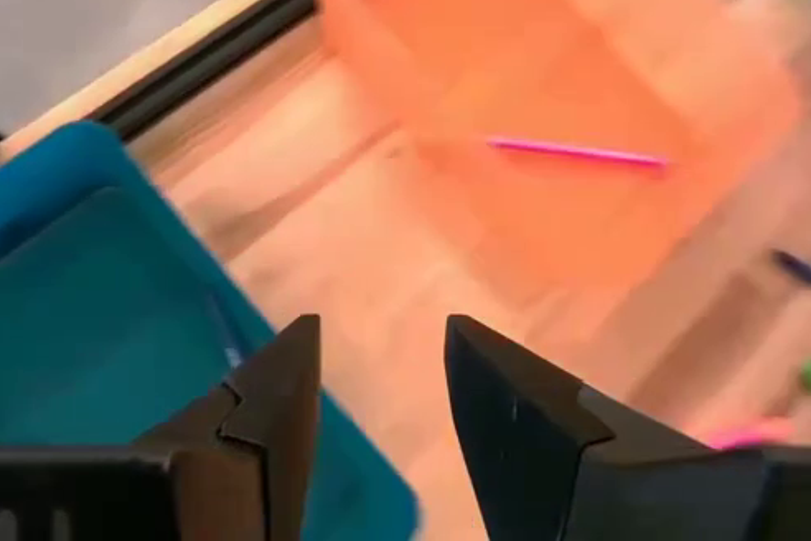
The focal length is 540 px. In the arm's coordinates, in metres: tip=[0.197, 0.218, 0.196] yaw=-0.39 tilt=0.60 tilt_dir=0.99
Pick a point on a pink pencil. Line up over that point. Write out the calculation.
Pink pencil: at (513, 144)
Spot straight below the gripper: (315, 368)
Error right in the image ≈ 0.130 m
Error up in the image ≈ 0.146 m
Image right, in the arm's axes = (cos(yaw), sin(yaw)) = (cos(-0.39), sin(-0.39)) = (0.925, -0.380)
Image up, in the arm's axes = (-sin(yaw), cos(yaw)) = (0.380, 0.925)
Move = error right × image right + error up × image up = 0.130 × (0.925, -0.380) + 0.146 × (0.380, 0.925) = (0.176, 0.086) m
Goal = tip + move = (0.197, 0.218) + (0.176, 0.086) = (0.373, 0.304) m
Distance to move = √(0.176² + 0.086²) = 0.196 m
Already lined up (within 0.02 m)? 0.196 ≥ 0.02, so no
